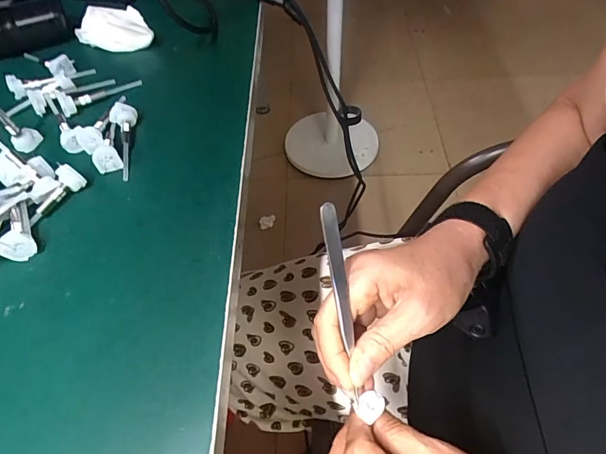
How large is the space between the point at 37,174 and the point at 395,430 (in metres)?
0.284

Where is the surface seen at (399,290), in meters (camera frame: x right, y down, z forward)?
(0.060, 0.040, 0.259)

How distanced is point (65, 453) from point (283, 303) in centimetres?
31.2

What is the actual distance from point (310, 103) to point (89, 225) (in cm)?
137.7

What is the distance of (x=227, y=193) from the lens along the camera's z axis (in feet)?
0.919

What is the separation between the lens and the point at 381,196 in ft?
3.942

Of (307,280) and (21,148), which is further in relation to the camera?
(307,280)

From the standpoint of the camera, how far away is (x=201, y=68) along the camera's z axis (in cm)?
36.5

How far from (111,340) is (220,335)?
0.057m

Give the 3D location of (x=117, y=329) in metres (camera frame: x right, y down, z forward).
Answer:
(-0.099, 0.055, 0.225)

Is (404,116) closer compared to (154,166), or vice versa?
(154,166)

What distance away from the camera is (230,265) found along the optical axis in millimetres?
248

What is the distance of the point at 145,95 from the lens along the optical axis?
34.6 centimetres

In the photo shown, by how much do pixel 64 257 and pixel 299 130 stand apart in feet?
3.269

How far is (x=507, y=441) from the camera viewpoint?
0.956 ft

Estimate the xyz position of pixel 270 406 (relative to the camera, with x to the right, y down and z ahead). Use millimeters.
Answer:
(-38, 215, 499)

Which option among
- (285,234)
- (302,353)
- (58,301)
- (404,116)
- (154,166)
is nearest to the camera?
(58,301)

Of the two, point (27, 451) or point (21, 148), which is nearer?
point (27, 451)

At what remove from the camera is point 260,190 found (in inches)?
44.31

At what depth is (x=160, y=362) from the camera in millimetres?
212

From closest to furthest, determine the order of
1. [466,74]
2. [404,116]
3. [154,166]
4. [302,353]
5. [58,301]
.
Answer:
[58,301] → [154,166] → [302,353] → [404,116] → [466,74]

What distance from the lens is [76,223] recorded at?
0.272 m

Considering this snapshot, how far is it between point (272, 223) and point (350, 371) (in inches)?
33.87
